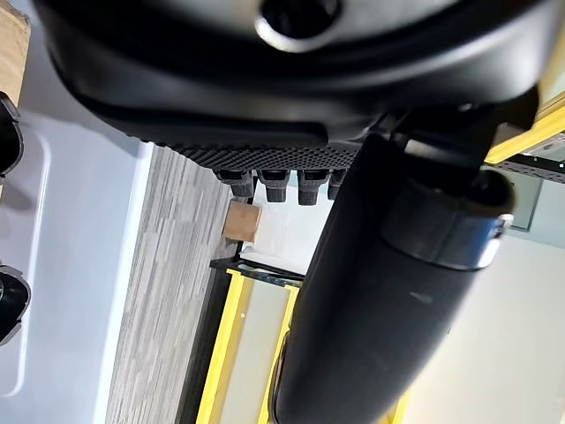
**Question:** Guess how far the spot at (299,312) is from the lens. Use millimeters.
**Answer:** Approximately 73 mm.

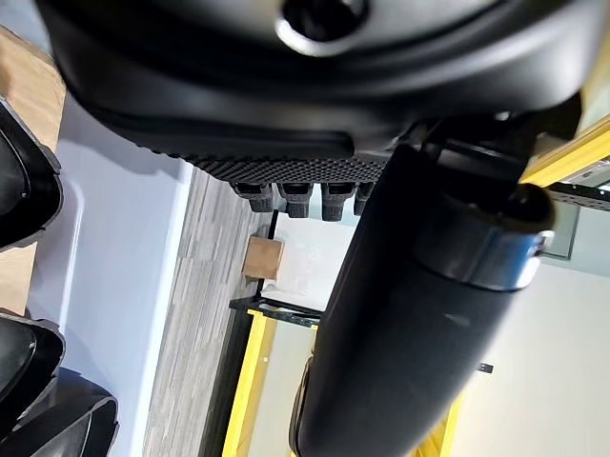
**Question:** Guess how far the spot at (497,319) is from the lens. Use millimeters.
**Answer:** Approximately 56 mm.

